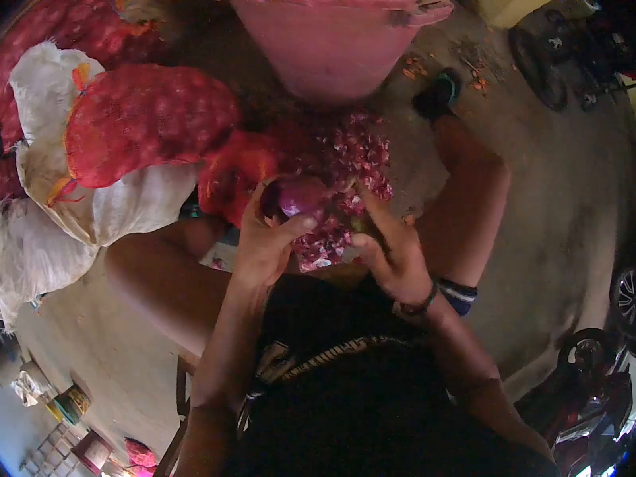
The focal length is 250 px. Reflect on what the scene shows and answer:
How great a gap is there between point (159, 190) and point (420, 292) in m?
0.689

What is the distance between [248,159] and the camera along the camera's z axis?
477 mm

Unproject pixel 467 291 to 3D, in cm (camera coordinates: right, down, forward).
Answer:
(26.5, 9.0, 36.7)

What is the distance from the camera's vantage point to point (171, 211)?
68.7cm

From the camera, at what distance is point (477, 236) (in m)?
0.433

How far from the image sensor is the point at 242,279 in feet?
0.929

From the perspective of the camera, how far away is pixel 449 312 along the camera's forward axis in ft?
0.944

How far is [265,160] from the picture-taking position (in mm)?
508

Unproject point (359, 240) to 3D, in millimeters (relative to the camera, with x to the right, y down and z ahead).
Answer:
(43, 2, 252)

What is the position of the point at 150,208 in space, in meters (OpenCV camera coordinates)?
(-0.484, -0.090, 0.589)

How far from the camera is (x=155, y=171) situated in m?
0.542

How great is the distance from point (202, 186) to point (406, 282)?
1.829 ft

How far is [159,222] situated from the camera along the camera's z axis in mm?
659

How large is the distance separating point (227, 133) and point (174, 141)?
152 millimetres

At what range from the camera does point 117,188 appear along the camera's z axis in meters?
0.434
